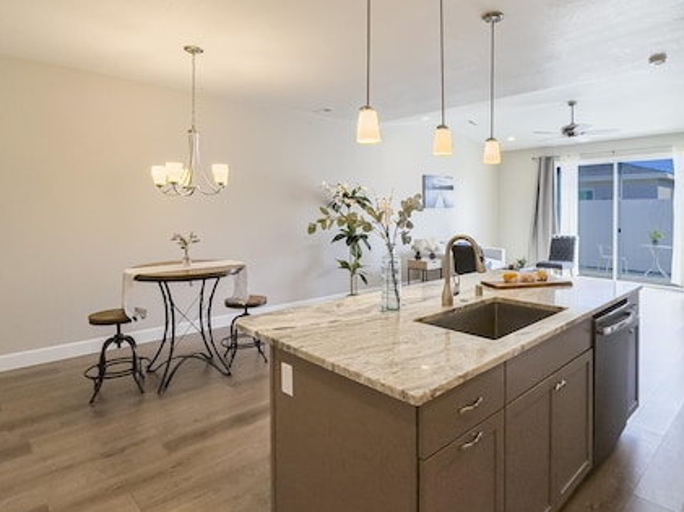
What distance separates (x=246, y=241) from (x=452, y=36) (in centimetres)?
341

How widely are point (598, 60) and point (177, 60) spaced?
12.4 feet

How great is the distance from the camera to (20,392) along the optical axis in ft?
12.1

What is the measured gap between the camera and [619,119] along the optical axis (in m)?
6.01

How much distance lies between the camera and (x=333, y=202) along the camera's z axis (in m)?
5.71

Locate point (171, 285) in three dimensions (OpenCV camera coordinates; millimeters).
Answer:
(-1784, 281, 4851)

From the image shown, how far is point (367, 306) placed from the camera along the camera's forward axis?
219 cm

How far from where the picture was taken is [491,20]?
2730mm

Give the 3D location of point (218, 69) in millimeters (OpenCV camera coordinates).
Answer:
(-1123, -1760, 3965)

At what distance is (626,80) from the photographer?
4414 millimetres

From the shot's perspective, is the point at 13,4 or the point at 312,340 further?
the point at 13,4

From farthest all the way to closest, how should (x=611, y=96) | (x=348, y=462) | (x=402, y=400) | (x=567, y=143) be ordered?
(x=567, y=143), (x=611, y=96), (x=348, y=462), (x=402, y=400)

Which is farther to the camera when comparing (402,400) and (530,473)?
(530,473)

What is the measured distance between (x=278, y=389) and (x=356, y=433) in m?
0.45

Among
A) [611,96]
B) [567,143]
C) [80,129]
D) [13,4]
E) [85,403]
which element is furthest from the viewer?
[567,143]

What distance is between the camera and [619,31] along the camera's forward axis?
113 inches

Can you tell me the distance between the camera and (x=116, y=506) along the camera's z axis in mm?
2302

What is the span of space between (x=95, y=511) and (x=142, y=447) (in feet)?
1.78

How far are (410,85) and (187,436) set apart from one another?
3.70 meters

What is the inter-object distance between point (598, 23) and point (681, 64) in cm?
167

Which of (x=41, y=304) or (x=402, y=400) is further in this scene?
(x=41, y=304)

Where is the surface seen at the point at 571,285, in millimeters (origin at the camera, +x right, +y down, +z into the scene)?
(1529, 187, 2687)

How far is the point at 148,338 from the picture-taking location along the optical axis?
4.88 meters
